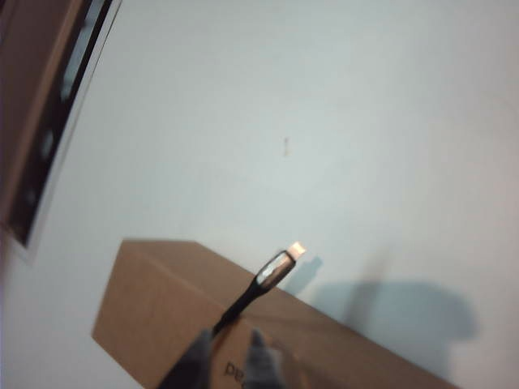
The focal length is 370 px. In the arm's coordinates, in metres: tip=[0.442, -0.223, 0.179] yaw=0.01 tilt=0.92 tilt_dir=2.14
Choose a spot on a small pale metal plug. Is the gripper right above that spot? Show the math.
Small pale metal plug: at (298, 249)
Where the gripper would land: (390, 315)
Gap right in the image ≈ -0.026 m
Gap up in the image ≈ 0.032 m
Image right, in the arm's axes = (cos(yaw), sin(yaw)) = (cos(0.01), sin(0.01)) = (1.000, 0.010)
Image up, in the arm's axes = (-sin(yaw), cos(yaw)) = (-0.010, 1.000)
Move = gap right × image right + gap up × image up = -0.026 × (1.000, 0.010) + 0.032 × (-0.010, 1.000) = (-0.026, 0.032) m
Goal = tip + move = (0.442, -0.223) + (-0.026, 0.032) = (0.416, -0.191) m
Distance to move = √((-0.026)² + 0.032²) = 0.041 m
Lined up (within 0.02 m)? 0.041 ≥ 0.02, so no
